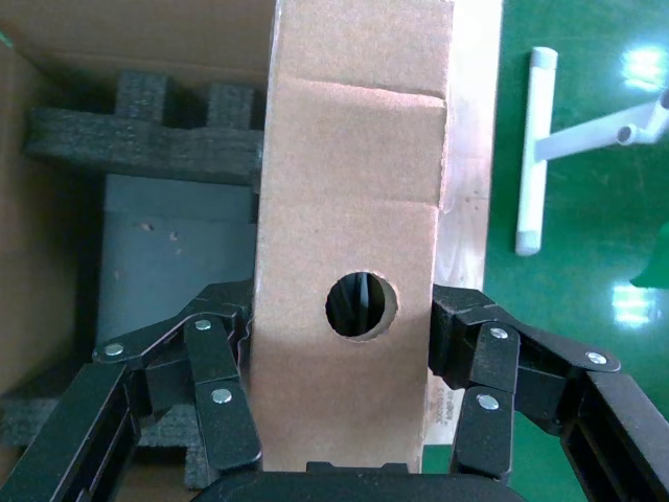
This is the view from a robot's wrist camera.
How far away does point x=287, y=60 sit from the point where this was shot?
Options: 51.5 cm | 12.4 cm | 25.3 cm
12.4 cm
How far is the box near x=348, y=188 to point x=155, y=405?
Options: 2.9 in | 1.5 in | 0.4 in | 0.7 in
2.9 in
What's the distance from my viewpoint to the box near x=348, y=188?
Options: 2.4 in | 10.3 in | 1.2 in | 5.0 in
5.0 in
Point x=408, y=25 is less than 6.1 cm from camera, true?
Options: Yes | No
No
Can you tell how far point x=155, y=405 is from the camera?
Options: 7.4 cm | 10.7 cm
10.7 cm
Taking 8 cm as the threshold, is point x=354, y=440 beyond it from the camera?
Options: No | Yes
Yes
